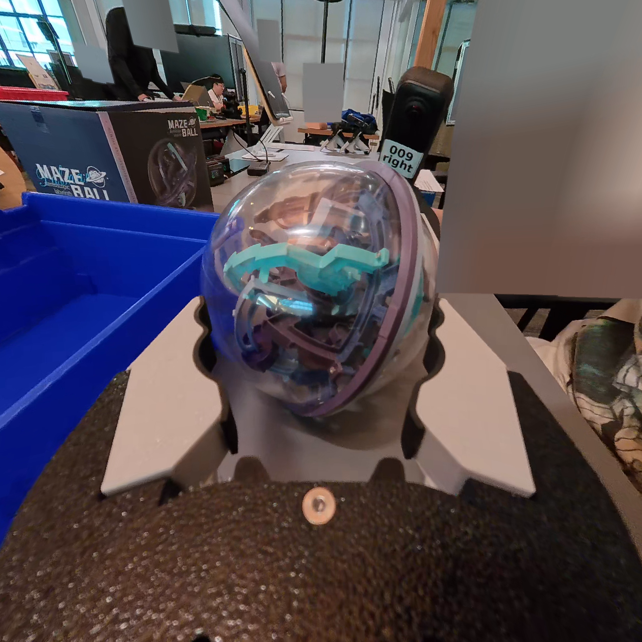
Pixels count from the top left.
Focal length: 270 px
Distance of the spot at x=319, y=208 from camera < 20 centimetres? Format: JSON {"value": true}
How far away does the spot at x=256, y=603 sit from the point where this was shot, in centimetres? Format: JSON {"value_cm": 3.9}
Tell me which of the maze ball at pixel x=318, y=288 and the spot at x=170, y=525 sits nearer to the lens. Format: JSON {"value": "spot at x=170, y=525"}
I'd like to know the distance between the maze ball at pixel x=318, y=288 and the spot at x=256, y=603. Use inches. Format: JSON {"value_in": 3.9}
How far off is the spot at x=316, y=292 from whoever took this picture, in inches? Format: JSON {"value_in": 4.7}
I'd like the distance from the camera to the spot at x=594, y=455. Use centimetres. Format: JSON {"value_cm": 19.2}
